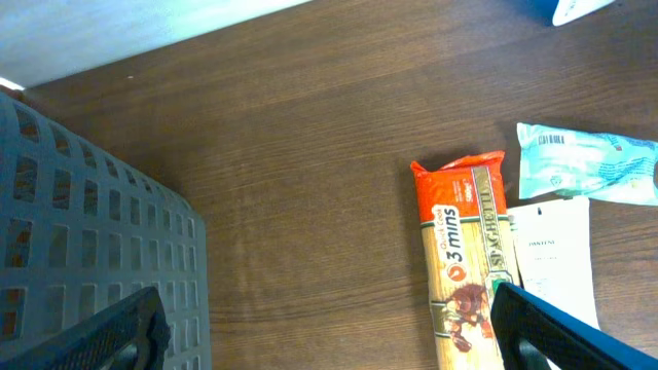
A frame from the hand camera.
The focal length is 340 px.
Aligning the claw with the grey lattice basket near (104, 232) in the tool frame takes 157 millimetres left and 59 millimetres down.
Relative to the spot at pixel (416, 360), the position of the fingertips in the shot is higher.
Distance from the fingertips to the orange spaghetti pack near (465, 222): 262 millimetres.
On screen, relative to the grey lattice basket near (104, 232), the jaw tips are lower.
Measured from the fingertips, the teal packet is 343 millimetres away.
